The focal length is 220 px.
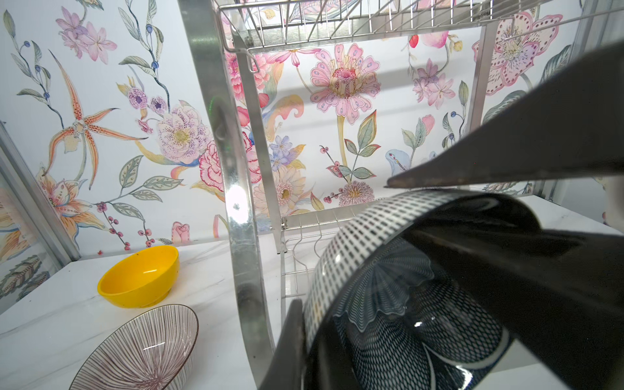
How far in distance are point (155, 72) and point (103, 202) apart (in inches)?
12.47

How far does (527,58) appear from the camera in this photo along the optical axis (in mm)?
462

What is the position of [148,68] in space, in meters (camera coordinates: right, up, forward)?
(-0.319, 0.225, 0.436)

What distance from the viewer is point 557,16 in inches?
17.12

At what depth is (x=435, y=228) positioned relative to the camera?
0.074 meters

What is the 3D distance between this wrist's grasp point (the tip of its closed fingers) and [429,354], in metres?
0.081

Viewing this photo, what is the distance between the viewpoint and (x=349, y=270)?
0.210 feet

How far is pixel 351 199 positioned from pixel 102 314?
20.51 inches

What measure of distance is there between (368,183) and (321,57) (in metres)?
0.288

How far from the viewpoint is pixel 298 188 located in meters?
0.542

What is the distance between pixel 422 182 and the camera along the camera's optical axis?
0.257ft

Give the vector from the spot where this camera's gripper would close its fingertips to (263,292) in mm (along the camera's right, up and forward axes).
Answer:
(-33, -19, 67)

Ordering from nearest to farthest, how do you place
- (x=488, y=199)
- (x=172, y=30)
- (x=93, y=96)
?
(x=488, y=199) → (x=172, y=30) → (x=93, y=96)

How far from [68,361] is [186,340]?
180 millimetres

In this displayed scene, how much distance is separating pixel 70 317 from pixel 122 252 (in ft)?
0.736

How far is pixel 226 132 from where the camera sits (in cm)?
16.1

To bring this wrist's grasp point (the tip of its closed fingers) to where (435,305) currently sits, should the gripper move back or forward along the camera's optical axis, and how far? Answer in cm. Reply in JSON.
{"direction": "forward", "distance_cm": 3.1}

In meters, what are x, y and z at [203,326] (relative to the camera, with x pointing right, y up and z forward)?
(-0.153, -0.185, 0.318)

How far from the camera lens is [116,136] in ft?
1.552

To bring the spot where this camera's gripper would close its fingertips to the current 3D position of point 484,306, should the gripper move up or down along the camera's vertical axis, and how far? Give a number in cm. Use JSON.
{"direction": "up", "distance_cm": 2.3}

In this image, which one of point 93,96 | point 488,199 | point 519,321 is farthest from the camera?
point 93,96

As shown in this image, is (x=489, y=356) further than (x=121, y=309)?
No

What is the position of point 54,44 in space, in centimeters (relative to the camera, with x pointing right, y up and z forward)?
(-47.6, 25.4, 40.8)

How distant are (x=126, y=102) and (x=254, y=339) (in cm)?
52.3

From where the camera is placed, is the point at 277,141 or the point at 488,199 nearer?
the point at 488,199

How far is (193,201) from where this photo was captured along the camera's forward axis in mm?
535
